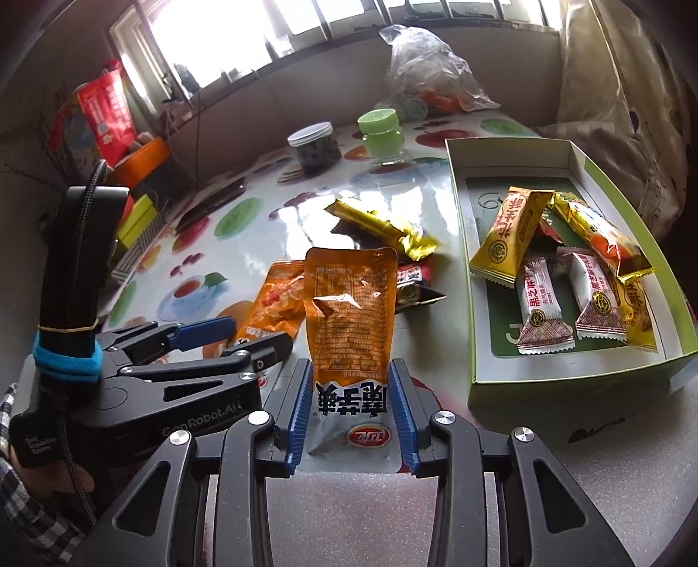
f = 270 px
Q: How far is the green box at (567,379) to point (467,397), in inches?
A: 2.2 in.
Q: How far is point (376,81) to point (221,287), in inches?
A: 21.7 in.
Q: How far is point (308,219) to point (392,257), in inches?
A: 6.2 in.
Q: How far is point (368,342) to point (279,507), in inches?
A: 4.0 in.
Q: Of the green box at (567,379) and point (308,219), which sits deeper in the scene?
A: Point (308,219).
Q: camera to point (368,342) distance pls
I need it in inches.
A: 5.1 in.
